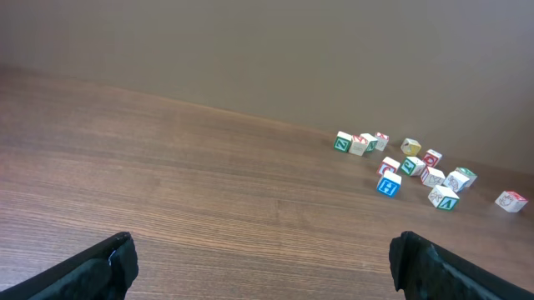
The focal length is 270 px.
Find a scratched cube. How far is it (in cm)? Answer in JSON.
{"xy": [388, 187], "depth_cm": 46.1}
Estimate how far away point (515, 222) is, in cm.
49.4
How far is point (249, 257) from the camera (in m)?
0.290
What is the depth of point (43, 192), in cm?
29.5
